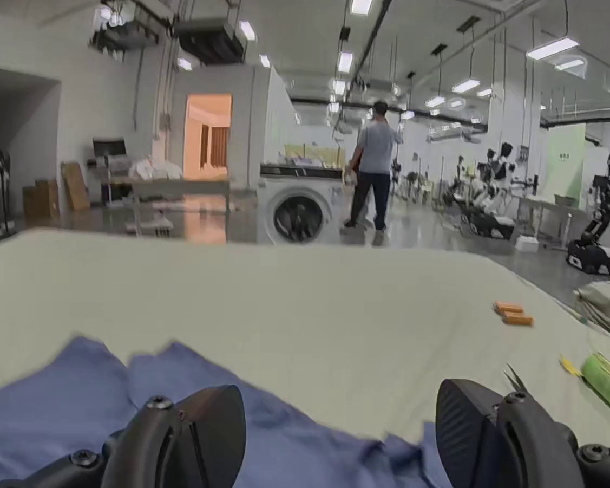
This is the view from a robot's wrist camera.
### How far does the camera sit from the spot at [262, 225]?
7.2 feet

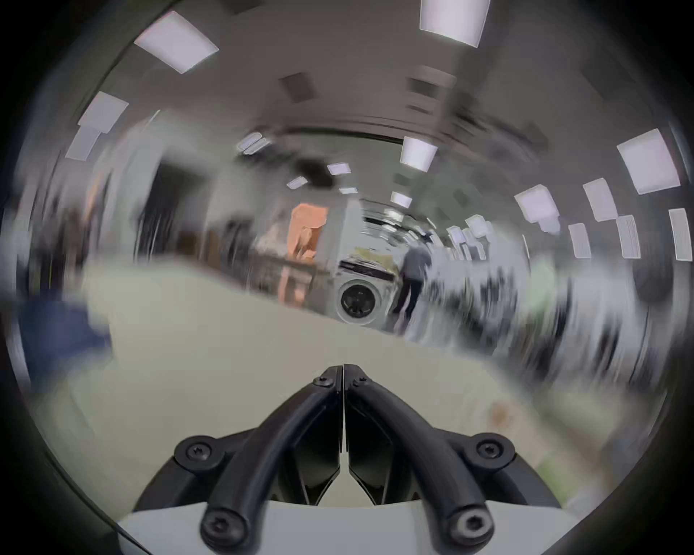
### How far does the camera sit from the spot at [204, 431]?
0.7 feet

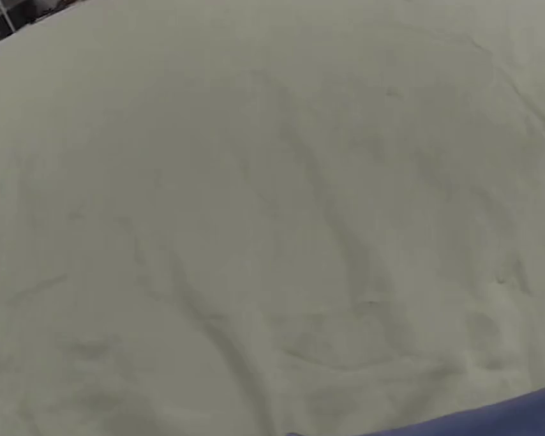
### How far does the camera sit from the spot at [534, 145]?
0.6 feet

